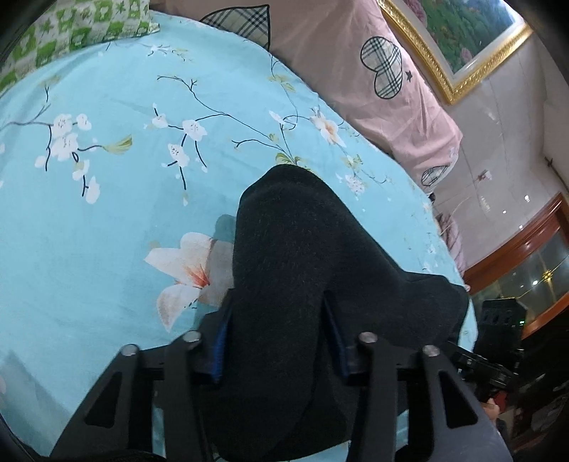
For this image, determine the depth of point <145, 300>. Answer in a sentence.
In camera coordinates, point <145, 300> has a depth of 94 mm.
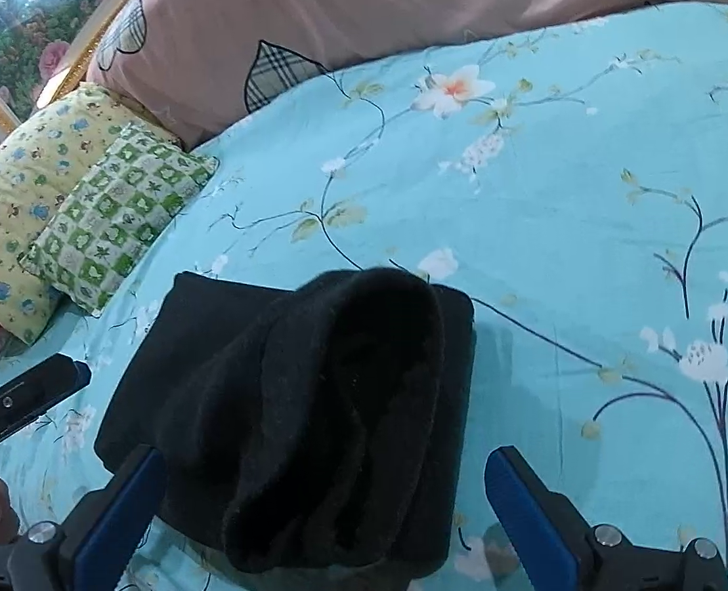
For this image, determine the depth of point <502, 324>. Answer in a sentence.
In camera coordinates, point <502, 324> has a depth of 200 mm.
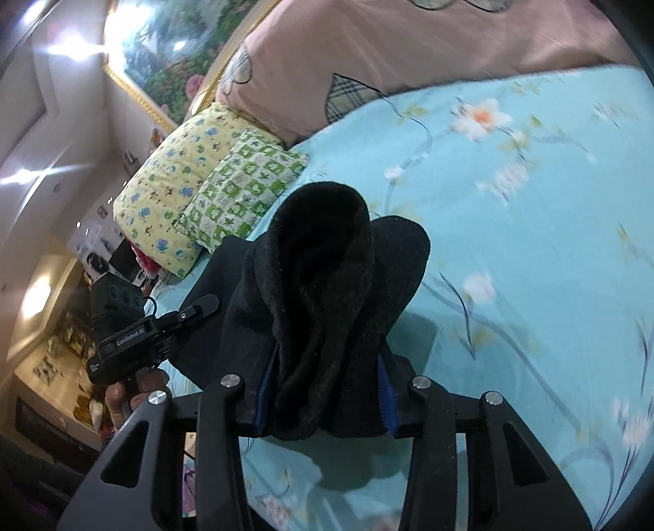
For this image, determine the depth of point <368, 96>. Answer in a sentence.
In camera coordinates, point <368, 96> has a depth of 464 mm.
